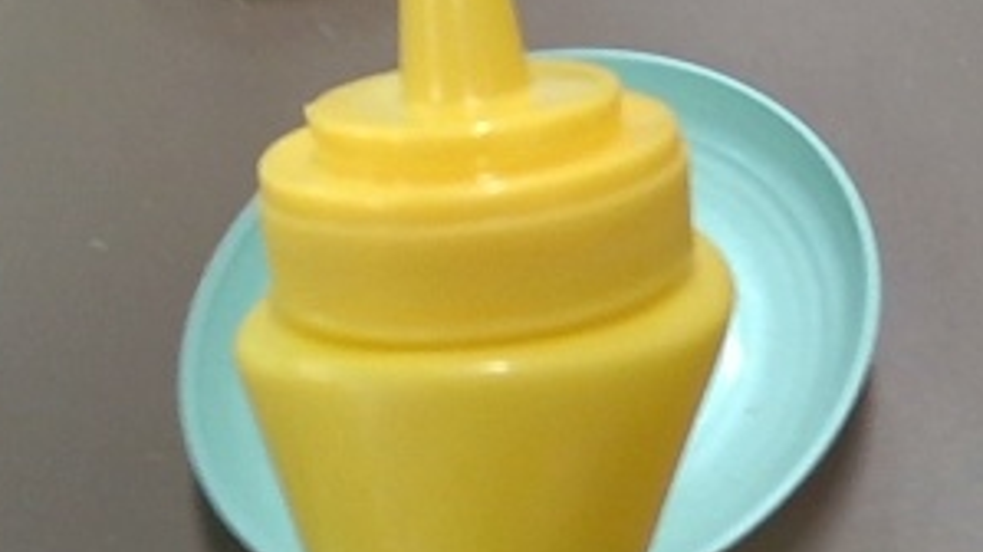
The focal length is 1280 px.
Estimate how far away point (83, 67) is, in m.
0.498
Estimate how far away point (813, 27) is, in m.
0.451
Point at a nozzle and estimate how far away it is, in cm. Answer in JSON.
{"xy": [461, 47], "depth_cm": 10.9}
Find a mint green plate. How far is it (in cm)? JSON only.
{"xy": [777, 198], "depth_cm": 38.7}
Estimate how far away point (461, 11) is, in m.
0.108
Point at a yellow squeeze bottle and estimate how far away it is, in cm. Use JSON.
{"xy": [484, 336], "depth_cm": 10.4}
